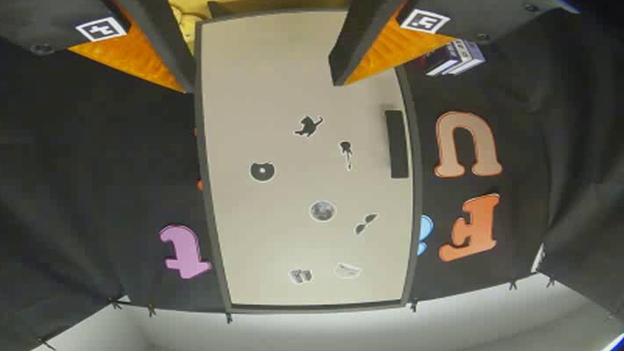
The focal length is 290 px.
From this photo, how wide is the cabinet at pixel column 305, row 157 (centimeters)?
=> roughly 39 centimeters
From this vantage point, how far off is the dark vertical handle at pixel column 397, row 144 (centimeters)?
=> roughly 47 centimeters
